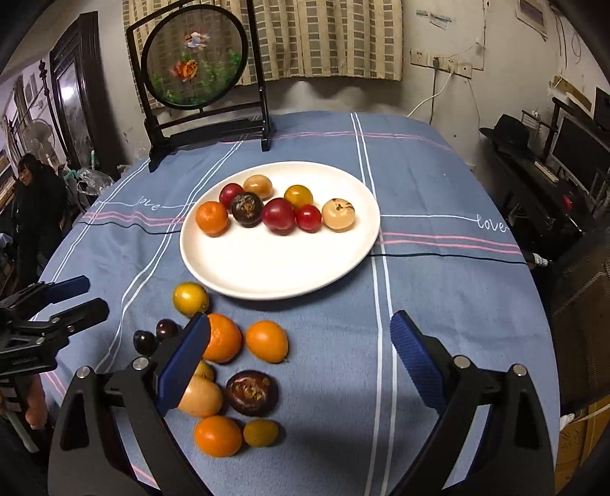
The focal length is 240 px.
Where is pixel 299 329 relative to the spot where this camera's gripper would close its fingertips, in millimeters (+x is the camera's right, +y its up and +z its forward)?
(-4, -39, 83)

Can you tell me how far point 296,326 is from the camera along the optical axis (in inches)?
8.44

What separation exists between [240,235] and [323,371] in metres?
0.200

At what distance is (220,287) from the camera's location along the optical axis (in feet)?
0.706

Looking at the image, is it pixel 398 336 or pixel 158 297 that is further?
pixel 158 297

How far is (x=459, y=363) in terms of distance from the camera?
0.063 metres

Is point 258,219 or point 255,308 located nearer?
point 255,308

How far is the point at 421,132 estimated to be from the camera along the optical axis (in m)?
0.487

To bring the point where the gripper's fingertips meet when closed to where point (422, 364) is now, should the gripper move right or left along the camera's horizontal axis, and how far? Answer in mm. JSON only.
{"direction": "right", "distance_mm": 46}

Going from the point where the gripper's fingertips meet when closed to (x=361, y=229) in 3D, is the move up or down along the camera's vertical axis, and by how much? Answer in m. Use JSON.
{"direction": "up", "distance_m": 0.061}

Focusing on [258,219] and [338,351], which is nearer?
[338,351]

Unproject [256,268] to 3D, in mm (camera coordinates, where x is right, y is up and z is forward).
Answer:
(-53, -22, 267)

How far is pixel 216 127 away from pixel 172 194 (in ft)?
0.814

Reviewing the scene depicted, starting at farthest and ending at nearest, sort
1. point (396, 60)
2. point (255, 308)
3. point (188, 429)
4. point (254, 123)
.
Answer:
point (396, 60)
point (254, 123)
point (255, 308)
point (188, 429)

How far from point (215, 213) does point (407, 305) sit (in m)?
0.254

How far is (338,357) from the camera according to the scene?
0.190 meters

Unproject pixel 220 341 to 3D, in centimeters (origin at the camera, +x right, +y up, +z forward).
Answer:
(-6.9, -7.8, 18.0)

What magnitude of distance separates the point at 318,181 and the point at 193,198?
0.224 metres

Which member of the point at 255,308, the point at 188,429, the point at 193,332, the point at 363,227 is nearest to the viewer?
the point at 193,332

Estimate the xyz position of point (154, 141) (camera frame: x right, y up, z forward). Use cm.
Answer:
(-42.7, 31.2, 52.9)

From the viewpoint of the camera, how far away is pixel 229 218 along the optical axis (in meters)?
0.329

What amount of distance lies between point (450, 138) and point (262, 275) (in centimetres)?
126.9

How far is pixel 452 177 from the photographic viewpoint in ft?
1.154

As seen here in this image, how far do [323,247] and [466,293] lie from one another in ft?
0.584

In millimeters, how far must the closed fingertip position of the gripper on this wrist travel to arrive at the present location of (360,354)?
96

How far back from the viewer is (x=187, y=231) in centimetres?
28.4

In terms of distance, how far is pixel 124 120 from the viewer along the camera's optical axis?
110.3 centimetres
